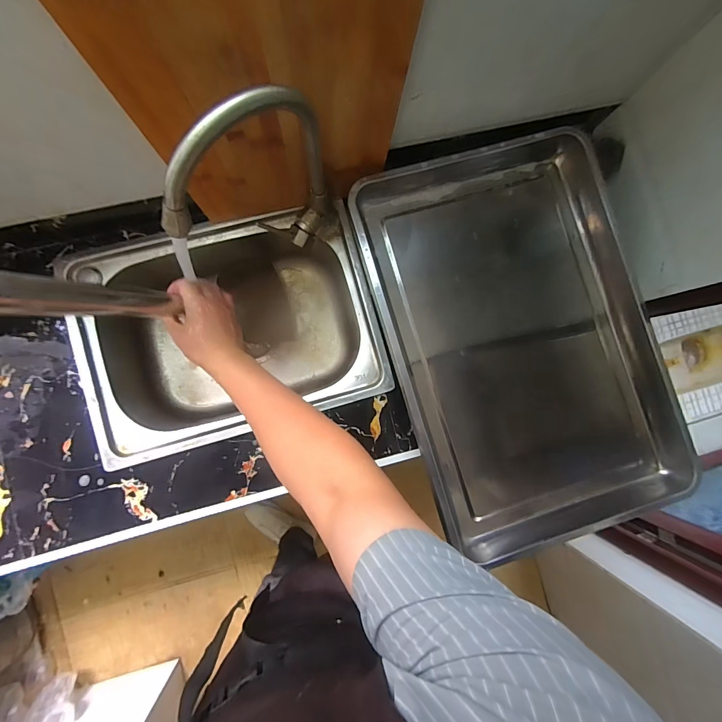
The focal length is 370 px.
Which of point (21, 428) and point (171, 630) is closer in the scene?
point (21, 428)

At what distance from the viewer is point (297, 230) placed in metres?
0.54

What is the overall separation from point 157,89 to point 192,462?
0.48m

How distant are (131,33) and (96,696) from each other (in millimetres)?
1575

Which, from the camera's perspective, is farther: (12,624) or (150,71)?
(12,624)

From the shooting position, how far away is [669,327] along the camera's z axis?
140.5 centimetres

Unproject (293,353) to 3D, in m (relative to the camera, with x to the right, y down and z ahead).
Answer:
(-0.139, -0.016, 0.757)

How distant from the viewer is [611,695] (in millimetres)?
160

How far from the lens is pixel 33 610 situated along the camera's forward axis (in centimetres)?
113.4

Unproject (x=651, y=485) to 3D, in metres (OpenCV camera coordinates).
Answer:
(0.443, 0.190, 0.560)

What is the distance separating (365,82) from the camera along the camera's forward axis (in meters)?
0.37

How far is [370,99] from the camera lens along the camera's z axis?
0.40 meters

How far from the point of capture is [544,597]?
1255 mm

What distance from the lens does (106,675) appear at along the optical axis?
117.0 centimetres

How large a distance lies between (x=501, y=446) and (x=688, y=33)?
22.79 inches

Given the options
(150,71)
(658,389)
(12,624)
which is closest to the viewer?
(150,71)

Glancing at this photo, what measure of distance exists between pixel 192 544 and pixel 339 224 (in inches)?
46.70

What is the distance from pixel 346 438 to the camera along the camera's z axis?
0.39 meters

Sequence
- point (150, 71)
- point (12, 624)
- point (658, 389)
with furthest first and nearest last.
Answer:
point (12, 624)
point (658, 389)
point (150, 71)

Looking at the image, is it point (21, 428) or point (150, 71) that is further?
point (21, 428)

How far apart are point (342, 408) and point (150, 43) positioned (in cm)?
46.8

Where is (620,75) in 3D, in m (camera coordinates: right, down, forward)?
(0.354, -0.388, 0.501)

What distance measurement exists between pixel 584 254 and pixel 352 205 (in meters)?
0.38
